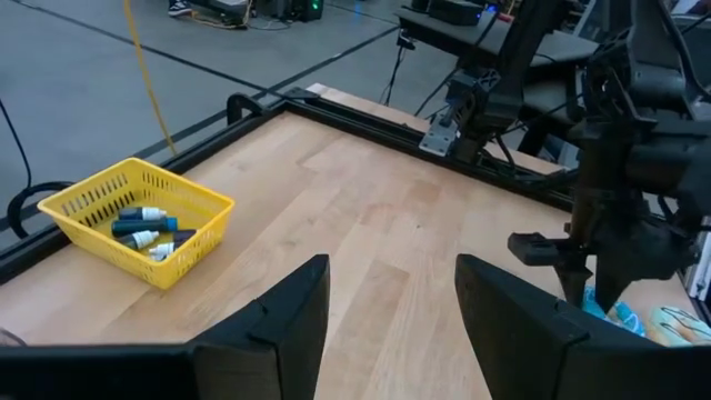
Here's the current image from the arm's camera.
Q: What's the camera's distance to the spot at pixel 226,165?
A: 54.7 centimetres, roughly.
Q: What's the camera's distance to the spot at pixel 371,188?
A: 57.1 centimetres, roughly.
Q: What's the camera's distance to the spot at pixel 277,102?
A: 70.6 centimetres, roughly.
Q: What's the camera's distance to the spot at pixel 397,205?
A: 54.8 centimetres, roughly.
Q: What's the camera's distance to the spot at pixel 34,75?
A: 225.5 centimetres, roughly.
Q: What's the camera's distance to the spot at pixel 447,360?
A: 36.2 centimetres, roughly.
